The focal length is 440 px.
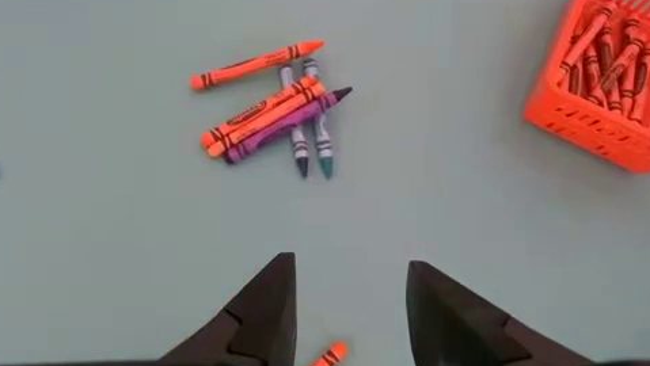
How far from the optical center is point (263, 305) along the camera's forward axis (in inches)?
2.98

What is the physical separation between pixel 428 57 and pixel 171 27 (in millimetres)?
187

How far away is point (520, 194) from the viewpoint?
30.3 centimetres

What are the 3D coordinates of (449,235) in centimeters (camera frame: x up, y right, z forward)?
(-3.5, 8.2, 28.8)

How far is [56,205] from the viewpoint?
0.27 meters

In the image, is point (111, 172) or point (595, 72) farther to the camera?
point (595, 72)

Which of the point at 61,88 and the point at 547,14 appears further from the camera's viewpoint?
the point at 547,14

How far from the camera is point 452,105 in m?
0.32

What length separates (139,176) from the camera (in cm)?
28.0

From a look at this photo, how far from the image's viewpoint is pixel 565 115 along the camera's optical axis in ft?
0.94

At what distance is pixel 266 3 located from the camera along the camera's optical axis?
330mm

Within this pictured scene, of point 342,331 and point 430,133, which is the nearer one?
point 342,331

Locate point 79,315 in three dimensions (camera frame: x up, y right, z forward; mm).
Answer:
(-78, -145, 249)

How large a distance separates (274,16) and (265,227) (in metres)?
0.16

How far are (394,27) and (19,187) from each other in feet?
0.92

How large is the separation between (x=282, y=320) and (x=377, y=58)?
0.28 meters

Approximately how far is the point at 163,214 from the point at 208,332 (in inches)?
8.85

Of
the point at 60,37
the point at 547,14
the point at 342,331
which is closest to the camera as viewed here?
the point at 342,331

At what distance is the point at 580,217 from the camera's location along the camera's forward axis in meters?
0.30

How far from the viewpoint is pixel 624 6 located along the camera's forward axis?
0.35 m

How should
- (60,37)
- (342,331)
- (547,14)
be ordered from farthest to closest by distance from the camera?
1. (547,14)
2. (60,37)
3. (342,331)

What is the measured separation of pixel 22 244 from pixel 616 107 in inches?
16.16

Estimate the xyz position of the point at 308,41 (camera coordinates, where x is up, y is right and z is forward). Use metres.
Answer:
(0.096, -0.011, 0.303)
